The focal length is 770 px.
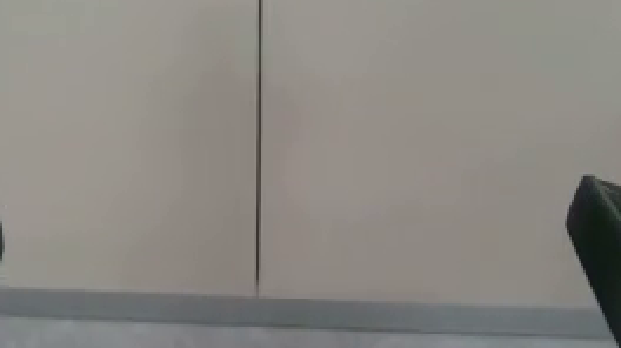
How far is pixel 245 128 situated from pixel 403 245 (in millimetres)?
199

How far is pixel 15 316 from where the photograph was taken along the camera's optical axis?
88.5 centimetres

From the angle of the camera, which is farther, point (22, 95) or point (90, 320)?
point (90, 320)

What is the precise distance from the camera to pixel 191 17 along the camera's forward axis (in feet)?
1.947

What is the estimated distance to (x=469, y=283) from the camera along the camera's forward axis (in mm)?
776

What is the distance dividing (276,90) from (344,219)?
154 millimetres

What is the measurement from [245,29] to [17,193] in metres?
0.274

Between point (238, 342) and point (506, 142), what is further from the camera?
point (238, 342)

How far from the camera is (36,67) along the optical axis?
2.018 feet

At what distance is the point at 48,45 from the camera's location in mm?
604

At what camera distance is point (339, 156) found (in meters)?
0.676

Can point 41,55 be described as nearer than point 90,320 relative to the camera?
Yes

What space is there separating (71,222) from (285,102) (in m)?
0.243

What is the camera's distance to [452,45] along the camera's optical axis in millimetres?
614

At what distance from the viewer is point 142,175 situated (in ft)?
2.243

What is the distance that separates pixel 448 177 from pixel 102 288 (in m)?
0.363

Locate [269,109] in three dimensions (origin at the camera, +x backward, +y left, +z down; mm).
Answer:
(-645, 36, -53)

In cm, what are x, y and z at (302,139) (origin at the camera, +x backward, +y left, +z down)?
(-66.4, 0.9, -2.8)

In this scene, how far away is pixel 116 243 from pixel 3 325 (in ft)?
0.850

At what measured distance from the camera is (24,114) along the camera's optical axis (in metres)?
0.643

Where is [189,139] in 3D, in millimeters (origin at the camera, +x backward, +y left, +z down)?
(-662, 106, -29)
